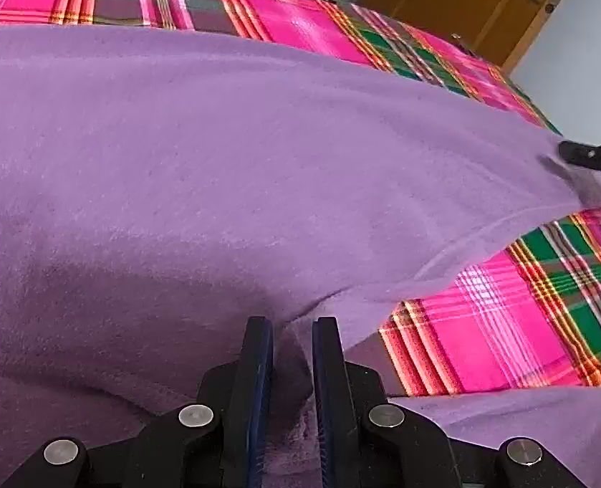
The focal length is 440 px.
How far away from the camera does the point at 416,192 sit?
246mm

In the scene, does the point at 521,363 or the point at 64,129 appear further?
the point at 521,363

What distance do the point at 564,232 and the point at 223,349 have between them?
1.000 ft

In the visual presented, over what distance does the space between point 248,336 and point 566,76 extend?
131.4 centimetres

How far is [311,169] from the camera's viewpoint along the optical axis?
0.218m

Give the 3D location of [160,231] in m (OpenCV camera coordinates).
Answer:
(-0.051, -0.004, 0.156)

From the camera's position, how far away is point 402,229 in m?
0.218

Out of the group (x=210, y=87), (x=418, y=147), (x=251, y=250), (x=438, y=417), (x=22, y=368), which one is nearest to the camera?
(x=22, y=368)

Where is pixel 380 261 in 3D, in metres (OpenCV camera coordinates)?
(0.036, 0.008, 0.196)

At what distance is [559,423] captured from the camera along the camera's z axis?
169 mm

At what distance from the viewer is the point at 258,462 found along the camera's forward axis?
7.3 cm

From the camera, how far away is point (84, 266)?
133mm

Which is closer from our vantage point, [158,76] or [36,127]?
[36,127]

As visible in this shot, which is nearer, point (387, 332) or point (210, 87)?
point (387, 332)

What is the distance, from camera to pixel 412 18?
1.365 m

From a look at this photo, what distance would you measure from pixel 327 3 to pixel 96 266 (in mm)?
432

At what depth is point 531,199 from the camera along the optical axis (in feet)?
1.037

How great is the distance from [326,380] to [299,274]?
82 millimetres

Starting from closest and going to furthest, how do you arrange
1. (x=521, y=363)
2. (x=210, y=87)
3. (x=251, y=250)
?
1. (x=251, y=250)
2. (x=521, y=363)
3. (x=210, y=87)

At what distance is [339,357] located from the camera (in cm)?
10.0

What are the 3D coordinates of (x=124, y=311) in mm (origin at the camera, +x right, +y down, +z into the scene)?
(-55, 22, 131)

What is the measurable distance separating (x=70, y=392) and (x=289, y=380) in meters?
0.067

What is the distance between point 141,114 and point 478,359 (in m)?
0.195
